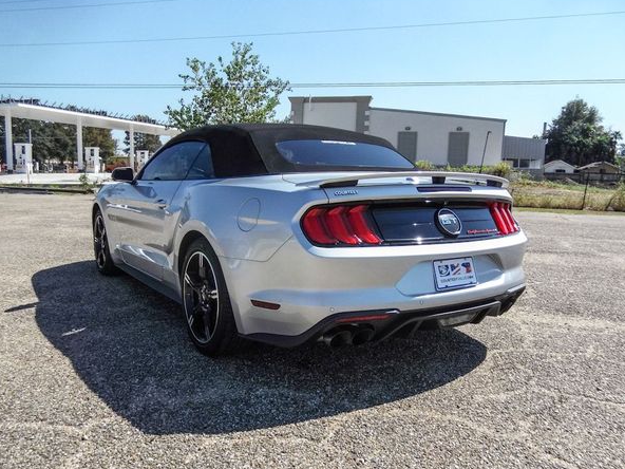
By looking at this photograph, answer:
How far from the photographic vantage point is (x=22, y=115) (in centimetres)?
3690

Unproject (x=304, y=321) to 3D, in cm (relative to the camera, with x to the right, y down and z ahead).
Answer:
(-4, 44, 248)

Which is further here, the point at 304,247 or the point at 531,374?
the point at 531,374

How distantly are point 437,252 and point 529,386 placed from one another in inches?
38.4

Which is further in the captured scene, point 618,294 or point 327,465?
point 618,294

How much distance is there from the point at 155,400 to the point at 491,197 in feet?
7.43

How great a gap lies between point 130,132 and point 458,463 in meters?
47.9

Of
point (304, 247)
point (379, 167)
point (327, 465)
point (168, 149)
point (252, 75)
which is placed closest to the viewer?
point (327, 465)

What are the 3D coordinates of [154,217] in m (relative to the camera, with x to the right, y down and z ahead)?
(-1.23, -0.14, 3.84)

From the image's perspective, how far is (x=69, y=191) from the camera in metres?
22.2

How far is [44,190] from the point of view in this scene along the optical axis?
22.3 meters

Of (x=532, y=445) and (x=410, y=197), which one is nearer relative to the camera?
(x=532, y=445)

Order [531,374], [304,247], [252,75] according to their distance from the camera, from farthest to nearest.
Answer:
[252,75] > [531,374] > [304,247]

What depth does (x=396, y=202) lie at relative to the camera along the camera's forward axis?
2607 mm

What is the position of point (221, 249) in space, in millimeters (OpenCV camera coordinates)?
(-522, 87, 2822)

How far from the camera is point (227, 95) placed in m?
19.7

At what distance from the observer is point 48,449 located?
209cm

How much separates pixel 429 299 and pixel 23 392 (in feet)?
7.16

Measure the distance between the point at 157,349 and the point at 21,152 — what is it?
140 feet

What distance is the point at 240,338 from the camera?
295 centimetres

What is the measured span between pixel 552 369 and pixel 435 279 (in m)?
1.12

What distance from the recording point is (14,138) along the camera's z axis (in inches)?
3007

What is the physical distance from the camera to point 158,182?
4.00 m
